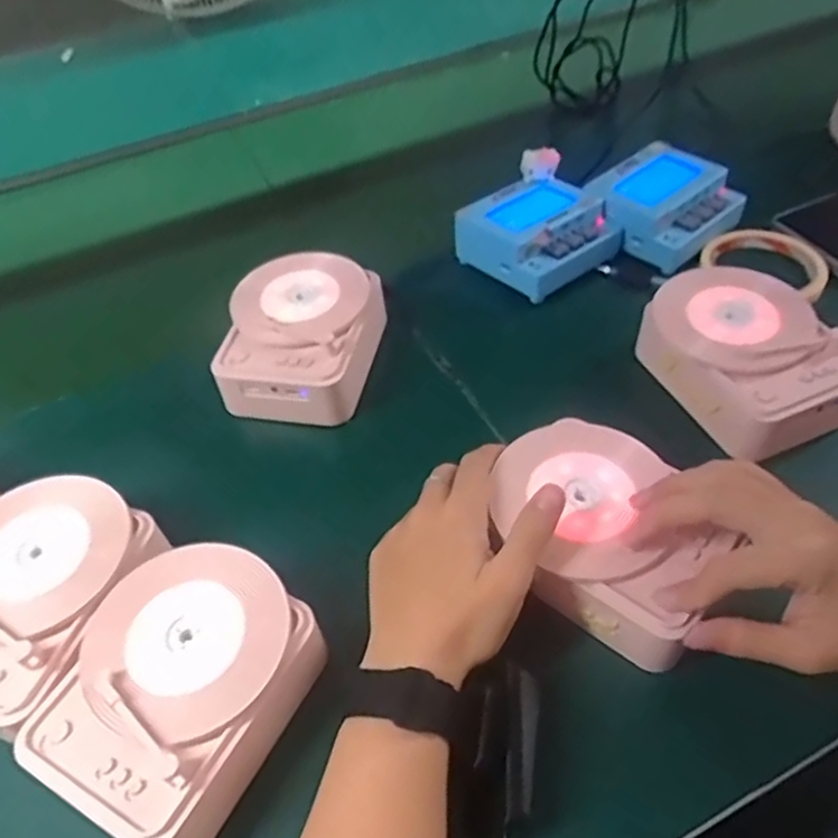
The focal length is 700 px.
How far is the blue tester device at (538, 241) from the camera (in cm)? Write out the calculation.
Edges: (480, 271), (599, 198)
Actual size ≈ 11.7 cm
Apparent size = √((599 - 480)² + (271 - 198)²) = 140 px
Depth = focal length × actual size / apparent size = 700 × 11.7 / 140 = 58.5 cm
